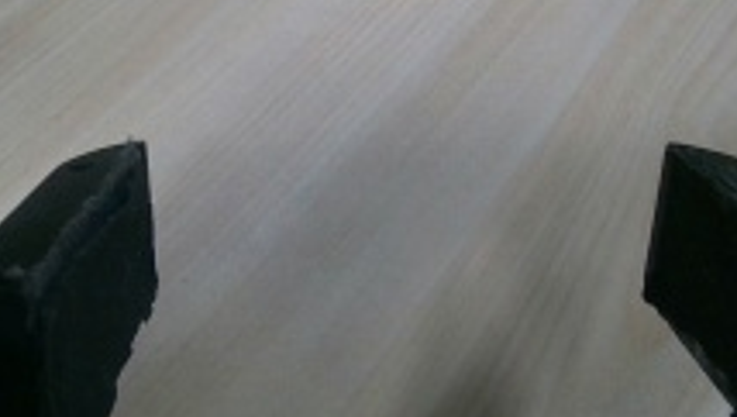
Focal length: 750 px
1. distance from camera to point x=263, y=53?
17.3 cm
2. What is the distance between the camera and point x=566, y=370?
14.1 cm
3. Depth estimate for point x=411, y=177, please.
15.9 cm
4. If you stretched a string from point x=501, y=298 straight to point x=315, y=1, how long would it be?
8.5 cm
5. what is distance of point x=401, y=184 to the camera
15.8 cm
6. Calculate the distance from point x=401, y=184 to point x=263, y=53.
4.7 cm
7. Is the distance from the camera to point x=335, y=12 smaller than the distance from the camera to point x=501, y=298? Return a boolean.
False
